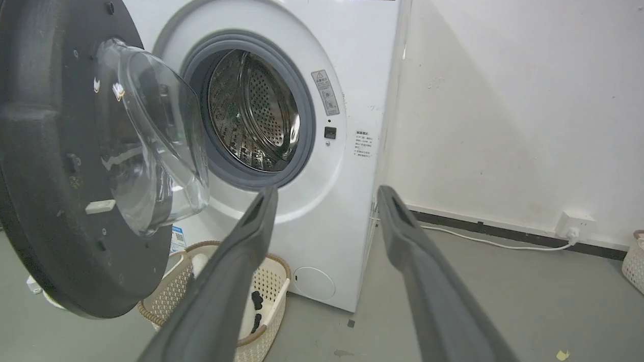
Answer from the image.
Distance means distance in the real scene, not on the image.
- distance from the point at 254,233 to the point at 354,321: 66.6 cm.
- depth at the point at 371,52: 38.2 cm.
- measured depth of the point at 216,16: 46.0 cm.
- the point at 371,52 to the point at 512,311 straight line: 77.7 cm.
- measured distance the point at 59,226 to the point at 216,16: 43.8 cm.
